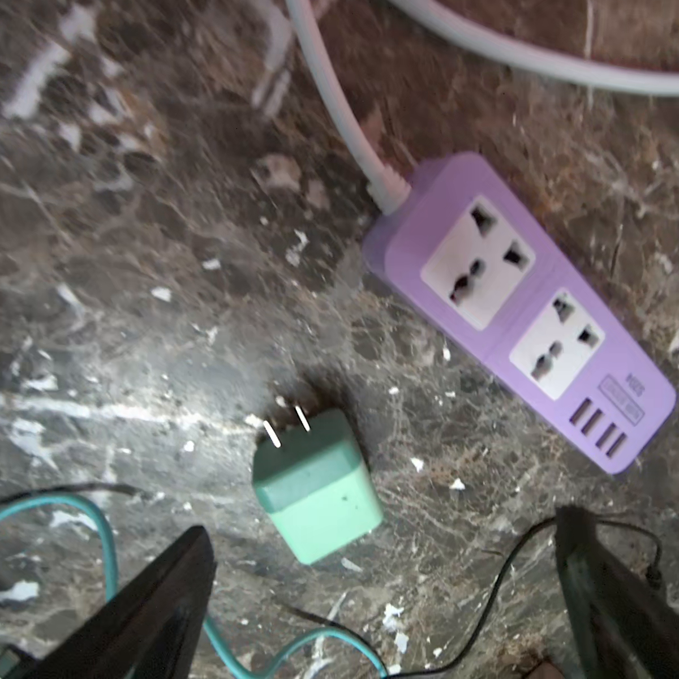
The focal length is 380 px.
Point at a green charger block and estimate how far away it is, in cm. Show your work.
Location: (310, 477)
Edge pixels: (288, 430), (345, 545)
Apparent size = sqrt((345 - 288)^2 + (545 - 430)^2) = 128 px
Real size ≈ 5.1 cm
Depth = focal length * real size / apparent size = 380 * 5.1 / 128 = 15.1 cm
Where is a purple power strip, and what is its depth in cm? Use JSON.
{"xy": [615, 404], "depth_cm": 17.1}
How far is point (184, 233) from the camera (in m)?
0.136
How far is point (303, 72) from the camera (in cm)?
13.2
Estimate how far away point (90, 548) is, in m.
0.157
